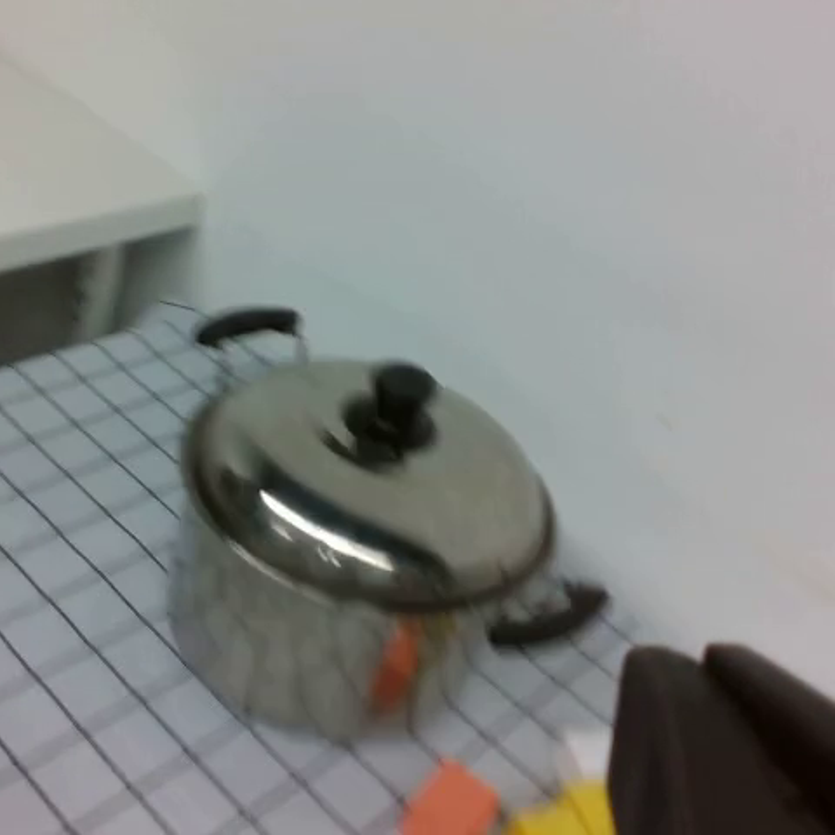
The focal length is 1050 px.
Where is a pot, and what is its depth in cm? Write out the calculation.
Pixel: (366, 508)
Opposite edges: (335, 738), (384, 364)
Size in the image = sqrt((384 - 335)^2 + (738 - 364)^2) = 377 px
Actual size ≈ 22.0 cm
Distance = focal length * actual size / size in the image = 1050 * 22.0 / 377 = 61.3 cm
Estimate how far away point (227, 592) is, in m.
0.590
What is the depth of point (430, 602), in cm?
55.1
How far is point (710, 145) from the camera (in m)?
0.647
